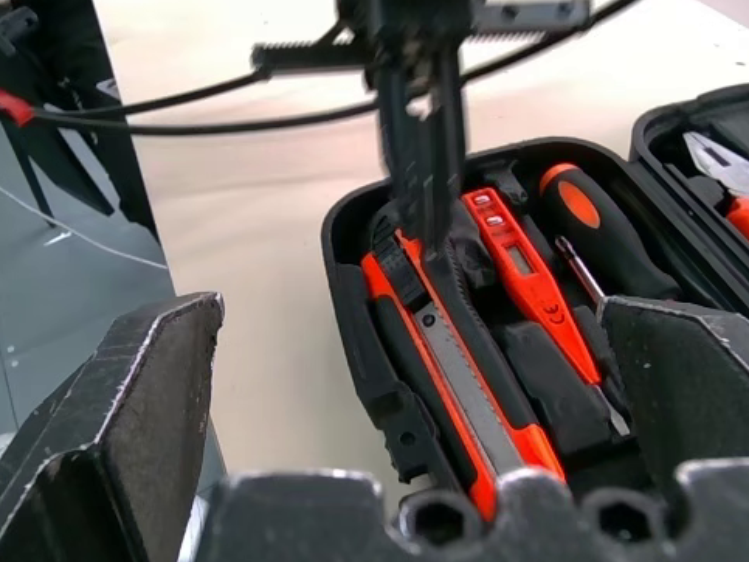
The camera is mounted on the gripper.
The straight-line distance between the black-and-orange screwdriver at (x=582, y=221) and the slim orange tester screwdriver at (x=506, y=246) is thirty-four millimetres.
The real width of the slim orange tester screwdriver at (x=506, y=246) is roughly eighteen millimetres.
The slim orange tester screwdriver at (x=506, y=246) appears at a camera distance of two hundred fifty-five millimetres.
